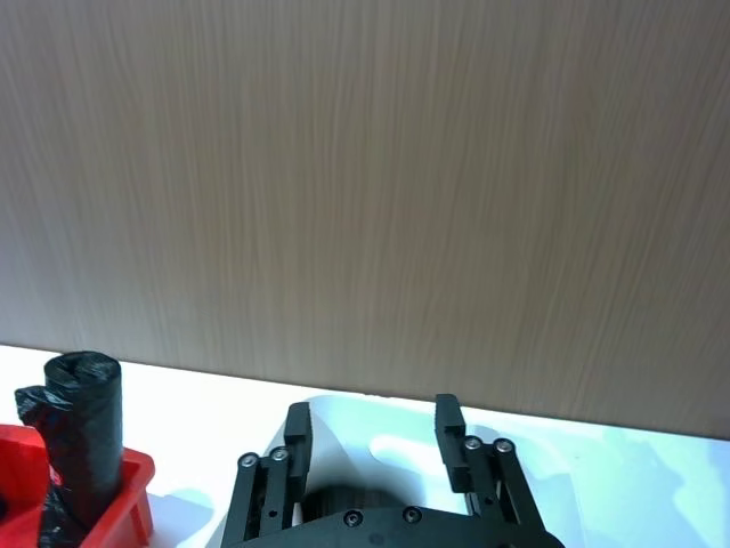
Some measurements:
depth from camera for the spot at (382, 225)
Measure in millimetres. Just the number.
426
depth from camera for the spot at (333, 322)
Measure in millimetres. Just the number.
484
depth from camera for the spot at (136, 514)
Measure in millimetres. Just the number.
320
depth from camera for the spot at (350, 144)
Measure in millimetres. Just the number.
397
depth from camera for the spot at (656, 123)
Measure in millimetres. Just the number.
355
depth from camera for the spot at (681, 312)
Measure in millimetres. Just the number.
422
